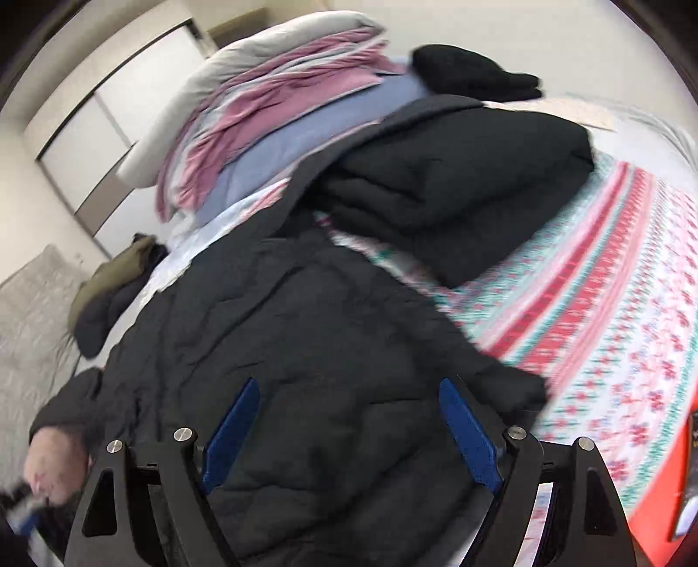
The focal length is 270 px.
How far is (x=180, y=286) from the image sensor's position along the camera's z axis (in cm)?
42.0

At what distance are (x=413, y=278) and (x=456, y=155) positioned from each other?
121mm

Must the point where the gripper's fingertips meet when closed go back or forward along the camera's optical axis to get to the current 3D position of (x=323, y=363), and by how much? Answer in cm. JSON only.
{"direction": "forward", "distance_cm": 6.1}

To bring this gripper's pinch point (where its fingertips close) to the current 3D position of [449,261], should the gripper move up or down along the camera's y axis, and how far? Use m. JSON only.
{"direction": "up", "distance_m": 0.070}

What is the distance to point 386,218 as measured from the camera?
0.739 feet

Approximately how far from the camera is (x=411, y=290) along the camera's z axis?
0.676 ft

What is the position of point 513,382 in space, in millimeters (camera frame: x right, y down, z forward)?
(89, 42, 122)

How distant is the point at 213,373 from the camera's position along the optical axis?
24.3 cm

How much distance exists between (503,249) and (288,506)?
24.7 cm

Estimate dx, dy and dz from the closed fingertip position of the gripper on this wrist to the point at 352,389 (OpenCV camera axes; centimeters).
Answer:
(0.0, 1.8, 3.6)

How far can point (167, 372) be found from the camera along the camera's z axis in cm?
30.1

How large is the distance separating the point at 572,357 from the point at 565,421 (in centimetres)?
4.6

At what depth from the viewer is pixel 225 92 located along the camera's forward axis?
501 mm

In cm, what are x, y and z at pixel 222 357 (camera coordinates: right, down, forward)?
(-13.2, 5.4, 25.1)

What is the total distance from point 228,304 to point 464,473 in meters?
0.29

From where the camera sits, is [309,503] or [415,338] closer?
[309,503]

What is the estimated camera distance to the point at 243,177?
0.65 metres

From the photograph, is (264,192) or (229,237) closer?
(229,237)

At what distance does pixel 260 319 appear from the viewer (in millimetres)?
255

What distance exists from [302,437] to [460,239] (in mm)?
183

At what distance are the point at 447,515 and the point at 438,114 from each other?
41.2cm

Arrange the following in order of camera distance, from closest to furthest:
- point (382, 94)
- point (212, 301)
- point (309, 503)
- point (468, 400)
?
point (468, 400) < point (309, 503) < point (212, 301) < point (382, 94)

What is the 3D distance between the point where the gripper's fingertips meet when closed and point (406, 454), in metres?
0.06

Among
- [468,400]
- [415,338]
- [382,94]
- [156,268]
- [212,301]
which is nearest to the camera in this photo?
[468,400]

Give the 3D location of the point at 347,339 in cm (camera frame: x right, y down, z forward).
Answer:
(-0.1, 2.5, 19.7)

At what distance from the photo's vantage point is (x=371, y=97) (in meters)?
0.61

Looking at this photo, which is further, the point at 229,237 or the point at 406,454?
the point at 229,237
